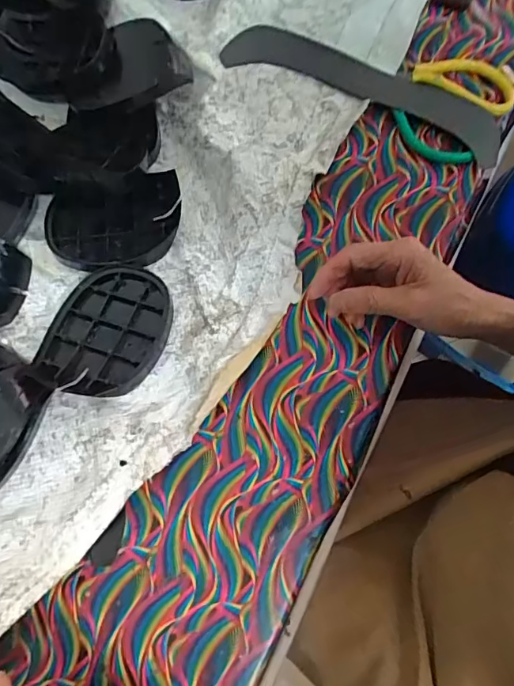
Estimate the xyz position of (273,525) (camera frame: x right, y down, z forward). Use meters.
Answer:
(0.013, 0.141, 0.377)

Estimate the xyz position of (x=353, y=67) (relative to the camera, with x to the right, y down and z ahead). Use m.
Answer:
(0.102, -0.292, 0.520)

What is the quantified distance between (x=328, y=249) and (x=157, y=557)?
30.0cm

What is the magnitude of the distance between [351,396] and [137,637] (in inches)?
9.60

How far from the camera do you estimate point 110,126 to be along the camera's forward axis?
469mm

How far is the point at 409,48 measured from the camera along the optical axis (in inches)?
19.92

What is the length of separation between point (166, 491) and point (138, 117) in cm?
34.7

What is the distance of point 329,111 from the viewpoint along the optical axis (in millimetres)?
512

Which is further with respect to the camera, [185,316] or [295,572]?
[185,316]

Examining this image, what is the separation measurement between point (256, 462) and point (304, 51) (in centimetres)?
43.3

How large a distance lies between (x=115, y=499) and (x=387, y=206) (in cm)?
35.6

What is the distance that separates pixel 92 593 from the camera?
368mm

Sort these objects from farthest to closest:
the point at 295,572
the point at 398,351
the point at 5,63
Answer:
the point at 5,63 → the point at 398,351 → the point at 295,572

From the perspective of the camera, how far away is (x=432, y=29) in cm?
55.5

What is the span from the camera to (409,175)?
0.481m

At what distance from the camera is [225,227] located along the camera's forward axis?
0.457 metres

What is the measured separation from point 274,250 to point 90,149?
0.197 m

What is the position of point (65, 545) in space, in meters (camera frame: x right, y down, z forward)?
(-0.140, 0.148, 0.358)

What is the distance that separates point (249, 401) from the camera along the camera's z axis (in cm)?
41.1

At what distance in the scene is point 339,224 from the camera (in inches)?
18.32

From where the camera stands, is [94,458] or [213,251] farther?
[213,251]

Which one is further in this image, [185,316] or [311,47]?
[311,47]

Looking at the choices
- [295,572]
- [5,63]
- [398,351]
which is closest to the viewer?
[295,572]
